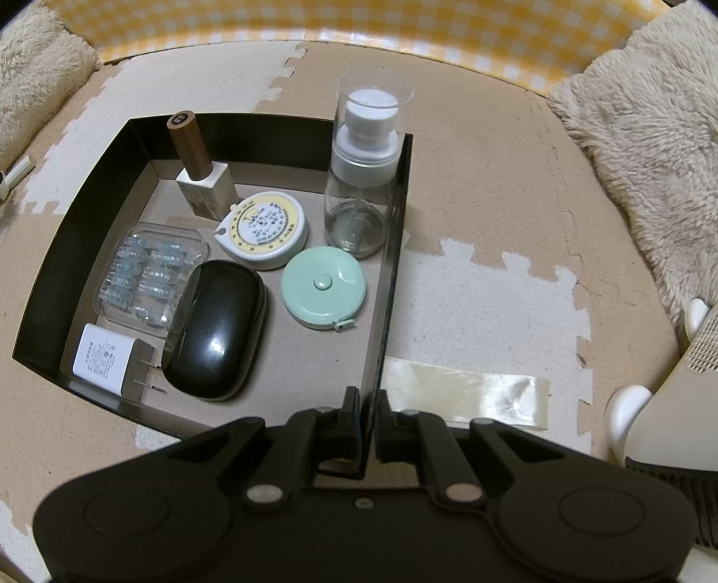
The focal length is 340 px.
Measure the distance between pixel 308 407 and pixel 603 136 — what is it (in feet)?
1.25

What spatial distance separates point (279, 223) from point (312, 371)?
93 millimetres

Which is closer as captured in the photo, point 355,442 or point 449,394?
point 355,442

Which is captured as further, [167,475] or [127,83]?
[127,83]

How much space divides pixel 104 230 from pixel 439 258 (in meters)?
0.24

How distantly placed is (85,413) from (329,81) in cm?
36.9

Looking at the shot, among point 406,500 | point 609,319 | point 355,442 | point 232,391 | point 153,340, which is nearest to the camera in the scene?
point 406,500

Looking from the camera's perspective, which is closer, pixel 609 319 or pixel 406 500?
pixel 406 500

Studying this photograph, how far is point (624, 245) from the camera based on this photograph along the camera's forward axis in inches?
10.13

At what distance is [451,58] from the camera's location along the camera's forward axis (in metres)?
0.34

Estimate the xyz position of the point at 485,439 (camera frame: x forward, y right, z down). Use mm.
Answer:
(73, 31, 36)

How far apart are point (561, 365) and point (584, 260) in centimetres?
10.2

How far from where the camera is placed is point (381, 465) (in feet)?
0.54

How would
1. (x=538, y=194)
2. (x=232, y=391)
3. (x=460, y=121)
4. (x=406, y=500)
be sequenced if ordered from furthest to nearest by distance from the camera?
1. (x=460, y=121)
2. (x=538, y=194)
3. (x=232, y=391)
4. (x=406, y=500)

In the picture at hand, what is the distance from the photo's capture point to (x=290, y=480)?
0.183 feet

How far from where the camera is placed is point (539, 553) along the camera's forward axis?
0.111 ft

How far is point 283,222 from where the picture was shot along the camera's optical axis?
0.21 metres

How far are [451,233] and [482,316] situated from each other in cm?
6.5

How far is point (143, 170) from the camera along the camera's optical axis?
21.4 centimetres

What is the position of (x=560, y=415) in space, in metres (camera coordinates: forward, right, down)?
(0.191, 0.138, 0.083)

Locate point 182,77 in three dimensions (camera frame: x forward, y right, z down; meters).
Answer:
(0.312, -0.216, -0.265)

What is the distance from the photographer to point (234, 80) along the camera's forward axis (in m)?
0.31

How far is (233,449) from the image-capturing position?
0.216 feet
